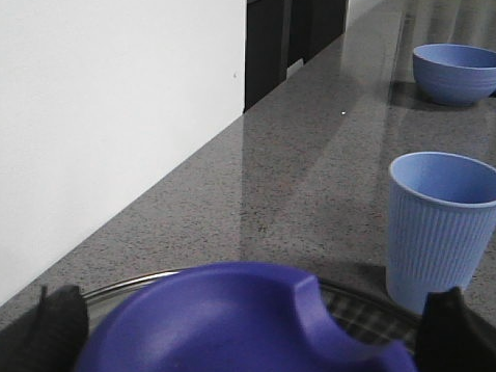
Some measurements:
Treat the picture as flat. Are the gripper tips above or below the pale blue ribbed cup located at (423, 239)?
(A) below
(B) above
A
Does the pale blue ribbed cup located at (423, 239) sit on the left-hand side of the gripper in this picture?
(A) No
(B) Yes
A
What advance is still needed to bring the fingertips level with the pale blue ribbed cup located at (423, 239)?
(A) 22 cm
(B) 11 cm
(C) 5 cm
A
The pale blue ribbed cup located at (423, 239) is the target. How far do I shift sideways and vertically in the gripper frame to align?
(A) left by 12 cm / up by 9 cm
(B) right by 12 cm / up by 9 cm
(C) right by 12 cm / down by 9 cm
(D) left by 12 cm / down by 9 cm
C
